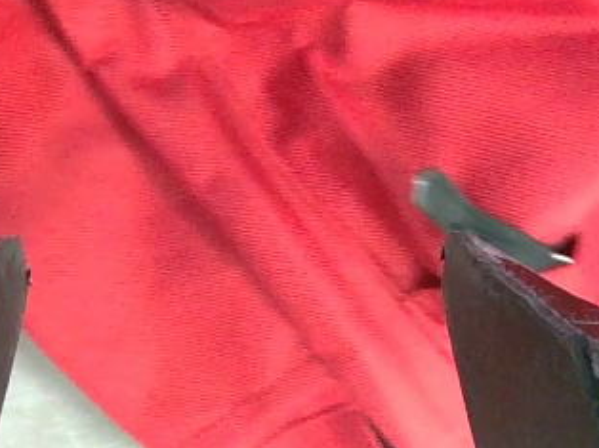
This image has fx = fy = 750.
> Next: the point at (598, 382) or the point at (220, 140), which is closer to the camera?
The point at (598, 382)
> Next: the point at (557, 435) or the point at (206, 319), which is closer to the camera?
The point at (557, 435)
> Next: the point at (344, 399) or the point at (516, 88), which is closer to the camera?
The point at (516, 88)
> What is the distance between the point at (206, 319) and the point at (220, 140), measured point to point? A rough figure will do.
6 centimetres
> What distance separates the point at (149, 149) from the camera? A rough figure will do.
21 centimetres
> The point at (598, 382) and the point at (344, 399): distance? A rough figure will do.
16 centimetres
> Estimate, in the real 3D scene, the distance from the point at (557, 435) to the point at (149, 149). A rough figure will do.
14 centimetres
